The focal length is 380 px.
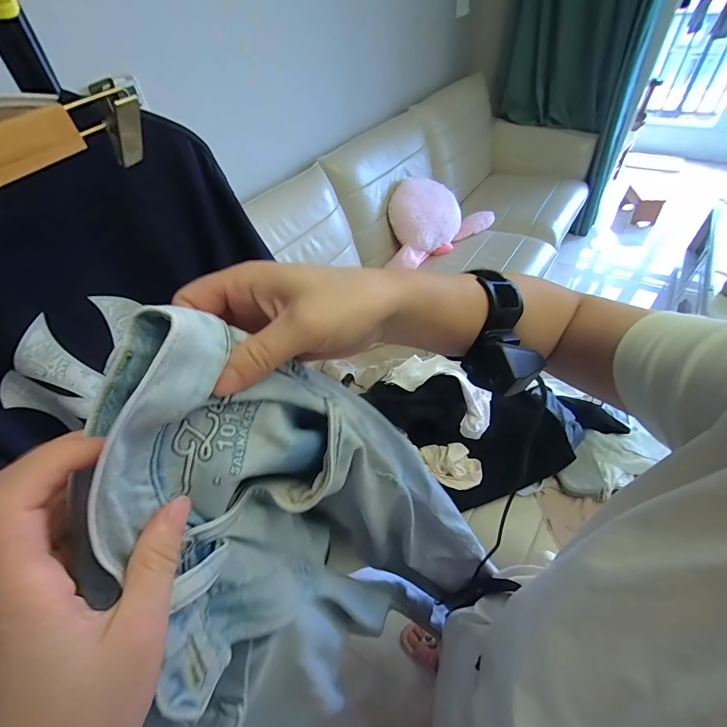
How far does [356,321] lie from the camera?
19.4 cm

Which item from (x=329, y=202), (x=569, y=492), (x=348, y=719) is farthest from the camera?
(x=329, y=202)

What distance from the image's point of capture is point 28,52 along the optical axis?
35.2 centimetres

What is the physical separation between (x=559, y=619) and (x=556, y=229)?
2.136 m

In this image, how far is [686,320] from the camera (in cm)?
25.6

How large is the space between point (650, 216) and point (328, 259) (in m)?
2.034

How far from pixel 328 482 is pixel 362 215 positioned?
1539 mm

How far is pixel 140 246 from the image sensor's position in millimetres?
414

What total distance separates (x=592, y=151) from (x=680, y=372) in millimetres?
2239

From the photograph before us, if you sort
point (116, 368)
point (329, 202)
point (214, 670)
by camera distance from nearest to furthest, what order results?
1. point (116, 368)
2. point (214, 670)
3. point (329, 202)

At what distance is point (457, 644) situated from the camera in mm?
431

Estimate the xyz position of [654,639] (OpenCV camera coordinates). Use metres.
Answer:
(0.147, 0.140, 0.190)

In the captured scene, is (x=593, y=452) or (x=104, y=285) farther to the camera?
(x=593, y=452)

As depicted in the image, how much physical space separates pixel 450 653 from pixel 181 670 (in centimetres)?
37.2

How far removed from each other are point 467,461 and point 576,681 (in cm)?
85.4

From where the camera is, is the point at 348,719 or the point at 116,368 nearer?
the point at 116,368

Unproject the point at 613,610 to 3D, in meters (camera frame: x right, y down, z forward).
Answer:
(0.140, 0.139, 0.212)

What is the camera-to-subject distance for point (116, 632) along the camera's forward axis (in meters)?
0.136

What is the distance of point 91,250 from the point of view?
1.293ft

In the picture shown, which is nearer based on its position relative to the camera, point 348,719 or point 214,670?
point 214,670

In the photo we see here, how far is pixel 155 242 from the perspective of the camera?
417 millimetres

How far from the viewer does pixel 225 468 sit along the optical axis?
7.63 inches

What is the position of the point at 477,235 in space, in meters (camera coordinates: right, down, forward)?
(0.557, -0.626, 1.844)
